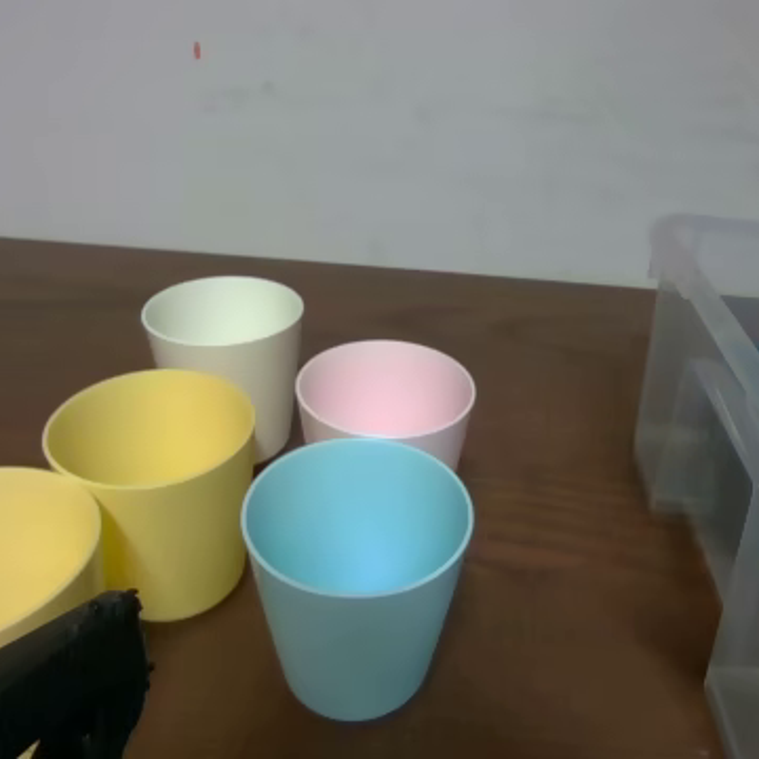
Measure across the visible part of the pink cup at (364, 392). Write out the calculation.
True span ≈ 8.5 cm
Endpoints: (298, 381), (468, 411)
Apparent span = √((468 - 298)² + (411 - 381)²) = 173 px
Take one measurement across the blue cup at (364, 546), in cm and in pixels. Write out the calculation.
True span ≈ 10.1 cm
Endpoints: (336, 440), (405, 701)
Apparent span = √((405 - 336)² + (701 - 440)²) = 270 px
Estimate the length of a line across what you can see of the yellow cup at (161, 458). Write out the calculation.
True span ≈ 10.6 cm
Endpoints: (122, 376), (227, 592)
Apparent span = √((227 - 122)² + (592 - 376)²) = 240 px
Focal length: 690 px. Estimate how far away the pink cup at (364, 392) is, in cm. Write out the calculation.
Distance from the camera = focal length · true span / apparent span = 690 · 8.5 / 173 = 33.9 cm
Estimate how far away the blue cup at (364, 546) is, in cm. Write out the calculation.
Distance from the camera = focal length · true span / apparent span = 690 · 10.1 / 270 = 25.8 cm
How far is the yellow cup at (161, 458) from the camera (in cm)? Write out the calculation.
Distance from the camera = focal length · true span / apparent span = 690 · 10.6 / 240 = 30.5 cm
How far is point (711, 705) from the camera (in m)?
0.271
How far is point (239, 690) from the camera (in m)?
0.260
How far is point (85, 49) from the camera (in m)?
0.518
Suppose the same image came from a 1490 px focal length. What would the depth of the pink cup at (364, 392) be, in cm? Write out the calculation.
Distance from the camera = focal length · true span / apparent span = 1490 · 8.5 / 173 = 73.2 cm
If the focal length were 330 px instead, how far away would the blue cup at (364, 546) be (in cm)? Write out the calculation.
Distance from the camera = focal length · true span / apparent span = 330 · 10.1 / 270 = 12.3 cm
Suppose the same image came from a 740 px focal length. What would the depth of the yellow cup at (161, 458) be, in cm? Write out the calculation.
Distance from the camera = focal length · true span / apparent span = 740 · 10.6 / 240 = 32.7 cm
